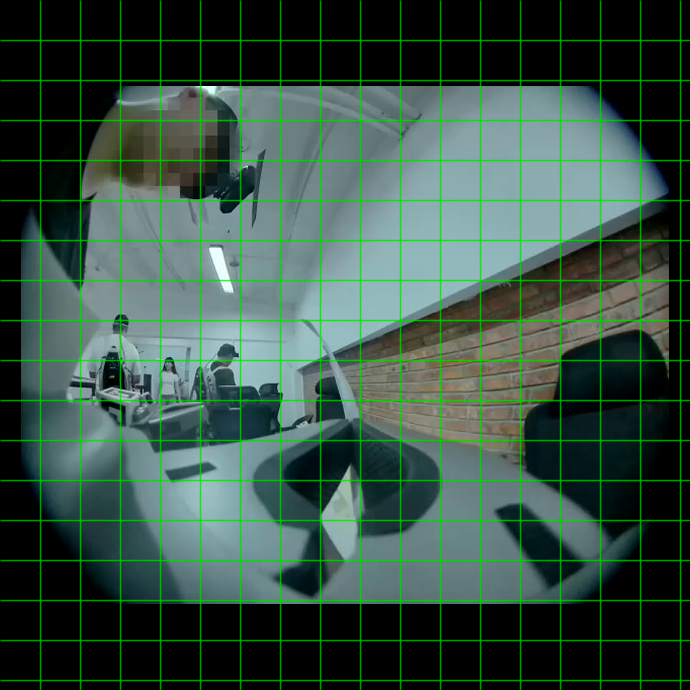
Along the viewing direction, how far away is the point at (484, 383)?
~47.6 cm
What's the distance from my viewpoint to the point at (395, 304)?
~75.5 cm
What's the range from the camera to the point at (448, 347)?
~63.5 cm
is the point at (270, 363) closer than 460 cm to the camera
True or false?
True
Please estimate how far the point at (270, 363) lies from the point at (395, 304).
~340.9 cm
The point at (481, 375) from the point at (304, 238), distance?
~252.9 cm
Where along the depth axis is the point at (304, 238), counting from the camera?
~196.0 cm
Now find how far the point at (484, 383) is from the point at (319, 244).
~255.8 cm
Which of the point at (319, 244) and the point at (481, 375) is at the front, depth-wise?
The point at (481, 375)
